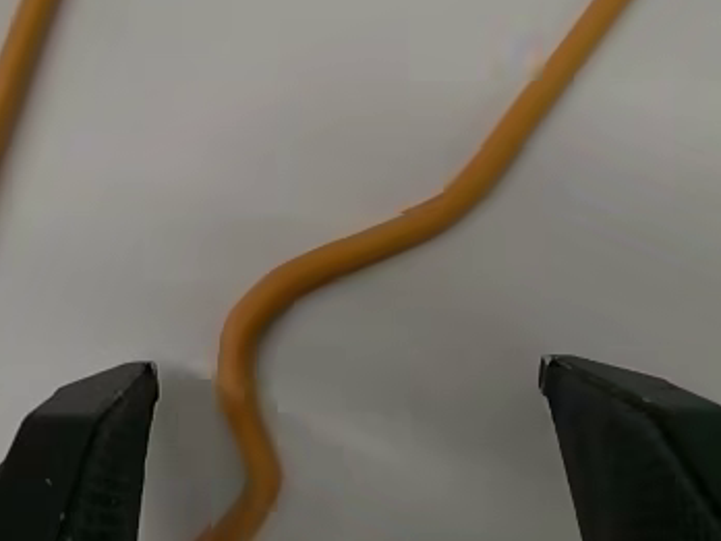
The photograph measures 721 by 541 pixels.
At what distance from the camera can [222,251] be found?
11.0 centimetres

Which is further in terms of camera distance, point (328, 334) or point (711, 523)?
point (328, 334)

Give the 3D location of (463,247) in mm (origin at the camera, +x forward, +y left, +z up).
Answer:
(114, -14, 3)

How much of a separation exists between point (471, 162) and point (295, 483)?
0.050 metres

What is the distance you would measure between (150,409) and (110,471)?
0.019 m

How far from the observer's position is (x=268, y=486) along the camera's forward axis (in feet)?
0.338

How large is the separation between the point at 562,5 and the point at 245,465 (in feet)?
0.258

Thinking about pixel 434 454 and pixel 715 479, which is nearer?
pixel 715 479

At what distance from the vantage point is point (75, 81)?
0.381 ft

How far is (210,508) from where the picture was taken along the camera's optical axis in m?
0.102

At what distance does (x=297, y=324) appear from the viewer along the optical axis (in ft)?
0.358

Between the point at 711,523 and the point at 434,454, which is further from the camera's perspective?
the point at 434,454

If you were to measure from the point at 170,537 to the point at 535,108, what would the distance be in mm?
76

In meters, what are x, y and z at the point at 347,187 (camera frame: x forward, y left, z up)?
(0.113, 0.002, 0.011)

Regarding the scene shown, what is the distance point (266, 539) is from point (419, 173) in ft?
0.174

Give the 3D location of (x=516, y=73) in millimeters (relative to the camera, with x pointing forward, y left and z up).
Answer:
(119, -22, 28)

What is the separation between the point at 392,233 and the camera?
0.365 feet

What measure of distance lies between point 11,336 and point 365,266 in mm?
49

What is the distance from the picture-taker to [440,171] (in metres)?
0.115

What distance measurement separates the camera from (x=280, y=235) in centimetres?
11.1

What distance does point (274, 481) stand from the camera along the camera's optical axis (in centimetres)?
10.3
